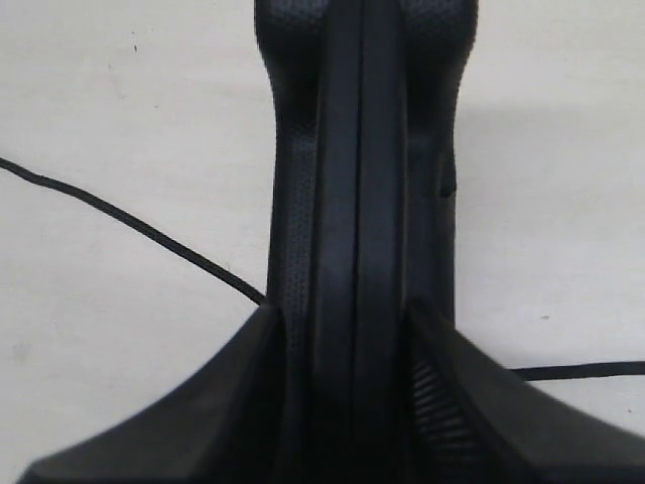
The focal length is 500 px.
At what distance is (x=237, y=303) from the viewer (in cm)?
33.4

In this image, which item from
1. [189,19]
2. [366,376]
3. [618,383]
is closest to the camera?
[366,376]

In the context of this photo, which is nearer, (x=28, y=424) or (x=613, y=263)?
(x=613, y=263)

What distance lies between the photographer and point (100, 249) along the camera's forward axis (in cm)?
36.7

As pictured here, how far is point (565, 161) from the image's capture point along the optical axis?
311mm

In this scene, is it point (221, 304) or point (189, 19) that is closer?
point (221, 304)

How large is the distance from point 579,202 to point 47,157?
38.6cm

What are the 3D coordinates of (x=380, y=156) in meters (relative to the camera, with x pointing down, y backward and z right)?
(-0.015, -0.116, 0.014)

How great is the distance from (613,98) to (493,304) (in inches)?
5.90

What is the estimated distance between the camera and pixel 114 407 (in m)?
0.336

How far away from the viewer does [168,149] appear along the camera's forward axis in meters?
0.374

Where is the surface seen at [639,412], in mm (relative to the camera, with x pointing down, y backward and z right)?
(104, -270, 172)

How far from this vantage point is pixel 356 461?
0.340 feet

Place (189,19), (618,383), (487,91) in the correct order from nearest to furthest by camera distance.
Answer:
1. (618,383)
2. (487,91)
3. (189,19)

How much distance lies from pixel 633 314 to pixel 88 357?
1.140 ft

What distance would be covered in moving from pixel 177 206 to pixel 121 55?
5.58 inches

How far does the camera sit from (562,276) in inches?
11.67

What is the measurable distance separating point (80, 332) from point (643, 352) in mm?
358

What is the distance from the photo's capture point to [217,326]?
0.333m

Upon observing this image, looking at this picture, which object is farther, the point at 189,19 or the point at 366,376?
the point at 189,19

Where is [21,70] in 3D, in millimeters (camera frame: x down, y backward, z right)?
(-126, -424, -253)

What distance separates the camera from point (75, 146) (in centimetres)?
39.3

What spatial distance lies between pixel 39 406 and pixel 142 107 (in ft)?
0.748
